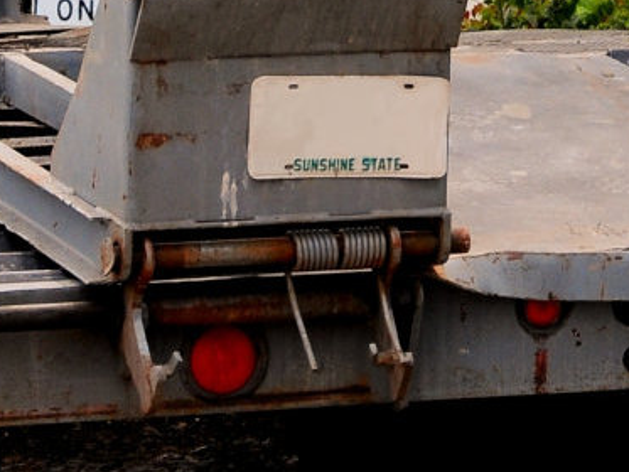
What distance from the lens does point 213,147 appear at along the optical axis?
189 inches

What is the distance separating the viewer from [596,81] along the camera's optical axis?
638 cm

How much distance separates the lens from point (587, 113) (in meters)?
6.13

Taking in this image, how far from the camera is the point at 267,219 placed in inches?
192

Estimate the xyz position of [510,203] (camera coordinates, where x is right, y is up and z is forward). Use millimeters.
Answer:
(313, 53, 5562)

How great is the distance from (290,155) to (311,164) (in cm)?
3

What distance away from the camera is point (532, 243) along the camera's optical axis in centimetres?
527

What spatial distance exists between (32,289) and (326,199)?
429 mm

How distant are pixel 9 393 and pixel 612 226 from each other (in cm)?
106

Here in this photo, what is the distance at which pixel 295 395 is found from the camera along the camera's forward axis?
5092mm

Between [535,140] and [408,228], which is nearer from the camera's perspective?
[408,228]

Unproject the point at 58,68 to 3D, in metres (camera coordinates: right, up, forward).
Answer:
(-0.42, 0.28, 5.75)

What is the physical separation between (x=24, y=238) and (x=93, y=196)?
0.20 metres

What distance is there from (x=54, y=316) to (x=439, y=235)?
0.56 m

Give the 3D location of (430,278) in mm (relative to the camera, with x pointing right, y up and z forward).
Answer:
(171, -63, 5099)

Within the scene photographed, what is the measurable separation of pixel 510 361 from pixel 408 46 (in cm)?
59

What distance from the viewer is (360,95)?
4.86 m

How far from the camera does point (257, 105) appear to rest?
4.83 meters

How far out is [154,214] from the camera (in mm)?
4779

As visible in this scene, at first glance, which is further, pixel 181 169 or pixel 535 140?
pixel 535 140
